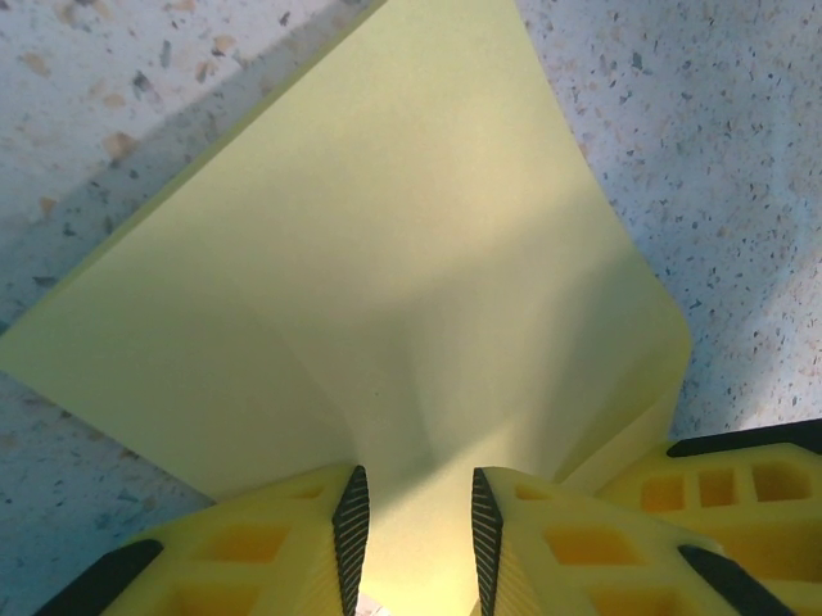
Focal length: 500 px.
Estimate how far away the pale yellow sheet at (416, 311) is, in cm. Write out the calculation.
Physical size ≈ 9.9 cm
Edge pixels: (211, 494), (585, 161)
Size in pixels = √((585 − 211)² + (494 − 161)²) = 501 px
Distance from the camera = focal length × physical size / size in pixels = 500 × 9.9 / 501 = 9.9 cm
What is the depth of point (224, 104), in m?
0.07
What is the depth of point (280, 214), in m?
0.08
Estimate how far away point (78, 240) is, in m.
0.07
